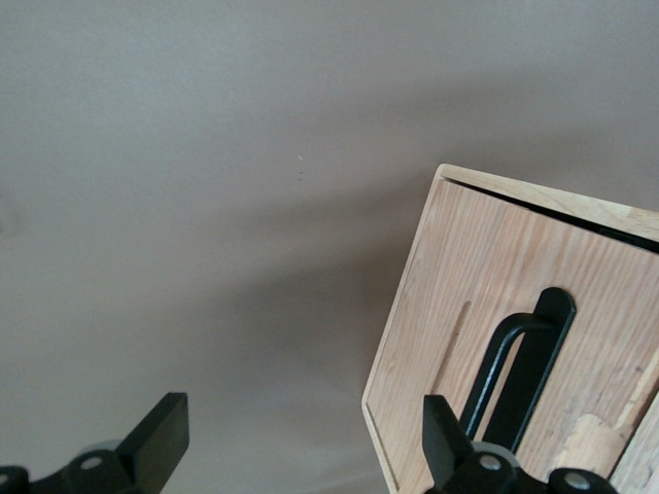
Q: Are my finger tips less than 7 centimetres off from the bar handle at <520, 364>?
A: no
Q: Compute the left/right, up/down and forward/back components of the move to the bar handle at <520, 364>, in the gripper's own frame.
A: right 13.7 centimetres, down 3.8 centimetres and forward 9.3 centimetres
